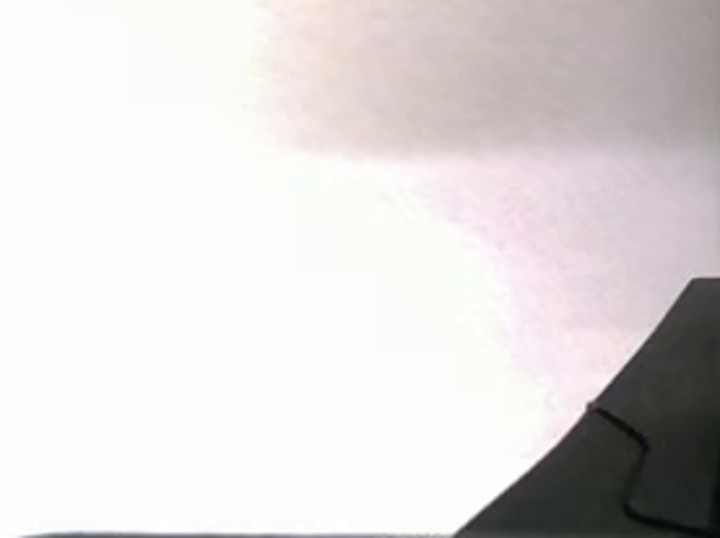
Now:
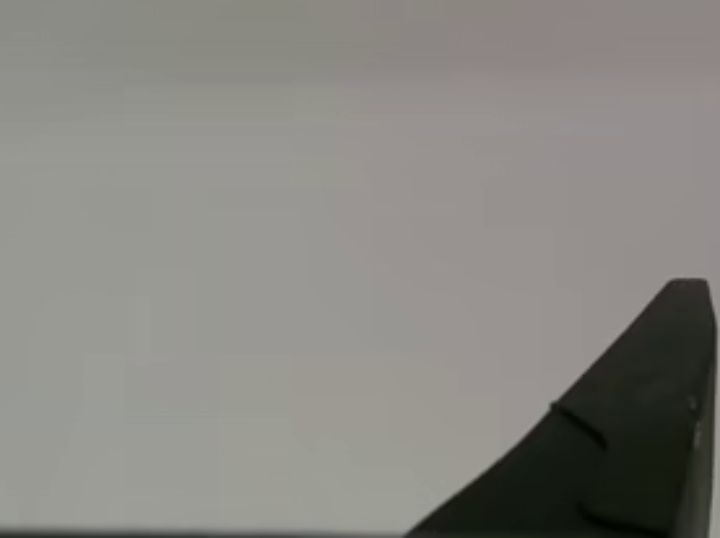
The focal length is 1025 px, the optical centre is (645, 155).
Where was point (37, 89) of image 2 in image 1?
out of view
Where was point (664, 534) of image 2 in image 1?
on the gripper
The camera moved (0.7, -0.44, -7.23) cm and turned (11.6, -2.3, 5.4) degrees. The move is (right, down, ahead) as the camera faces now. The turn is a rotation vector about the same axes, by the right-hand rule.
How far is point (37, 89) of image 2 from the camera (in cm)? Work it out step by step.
Same point in image 1: out of view, so can't triangulate
Estimated depth ≈ 19.8 cm
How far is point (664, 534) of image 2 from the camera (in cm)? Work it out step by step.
Same point in image 1: it moves with the camera, so can't triangulate
Estimated depth ≈ 5.6 cm
